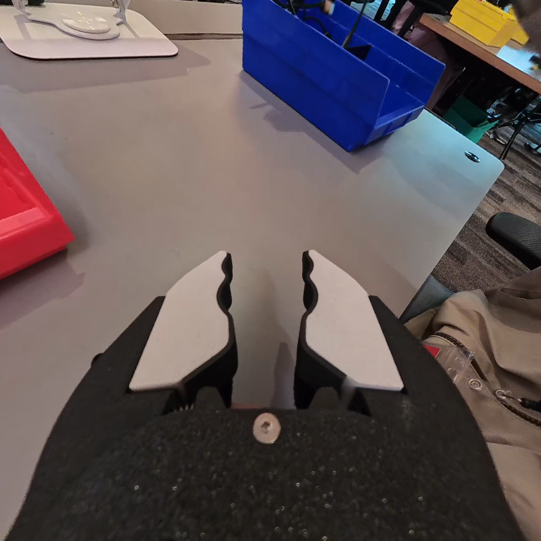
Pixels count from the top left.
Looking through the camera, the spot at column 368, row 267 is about 0.257 meters away.
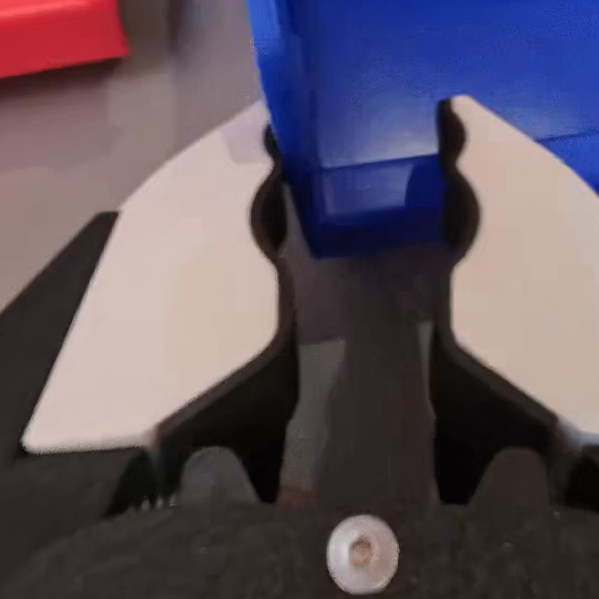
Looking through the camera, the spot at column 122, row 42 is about 0.160 meters away.
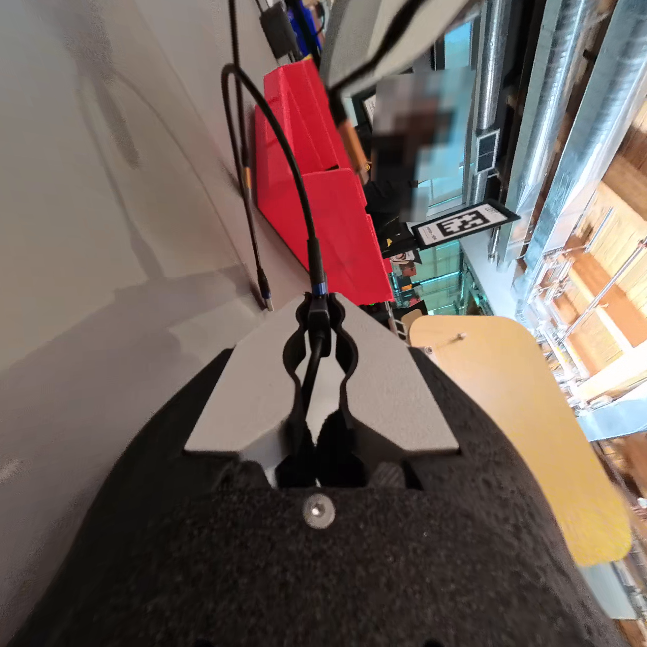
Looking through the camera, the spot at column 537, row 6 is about 2.975 meters away.
